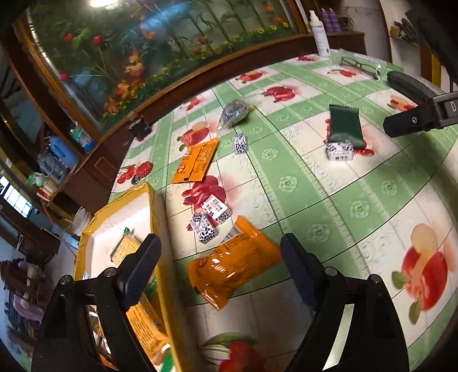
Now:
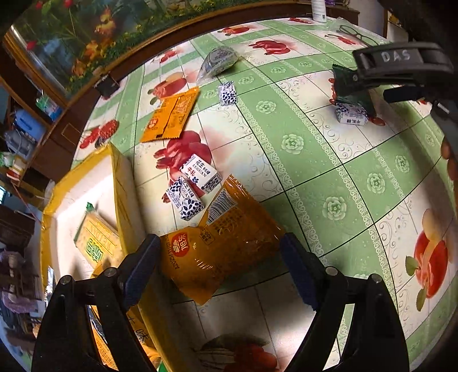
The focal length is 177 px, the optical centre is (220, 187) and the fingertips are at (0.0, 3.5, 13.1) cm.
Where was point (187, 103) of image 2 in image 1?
[208, 152]
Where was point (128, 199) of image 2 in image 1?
[160, 227]
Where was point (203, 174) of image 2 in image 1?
[217, 209]
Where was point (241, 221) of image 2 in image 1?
[244, 242]
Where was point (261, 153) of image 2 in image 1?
[262, 193]
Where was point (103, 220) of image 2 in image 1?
[137, 241]
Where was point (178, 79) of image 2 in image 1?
[202, 129]
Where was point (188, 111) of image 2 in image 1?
[209, 159]
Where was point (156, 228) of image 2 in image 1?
[180, 249]
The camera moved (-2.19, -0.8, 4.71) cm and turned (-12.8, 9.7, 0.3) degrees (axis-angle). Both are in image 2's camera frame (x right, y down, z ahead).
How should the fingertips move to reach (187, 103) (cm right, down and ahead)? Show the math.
Match in image 1: (208, 152)
Lens distortion: too large to triangulate
Depth by eye ≈ 20.0 cm
Right of the camera ≈ -4.1 cm
Down from the camera ≈ -10.5 cm
Offset = (right, down, depth) - fingertips = (-4.1, -10.5, 20.0) - (0.0, 3.5, 13.1) = (-4.1, -14.0, 6.9) cm
Between the fingers? no
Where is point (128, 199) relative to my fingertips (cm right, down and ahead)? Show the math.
Match in image 1: (160, 227)
Lens distortion: too large to triangulate
Depth by eye ≈ 14.9 cm
Right of the camera ≈ -8.5 cm
Down from the camera ≈ 1.1 cm
Offset = (right, down, depth) - fingertips = (-8.5, 1.1, 14.9) - (0.0, 3.5, 13.1) = (-8.5, -2.4, 1.8) cm
Between the fingers? no
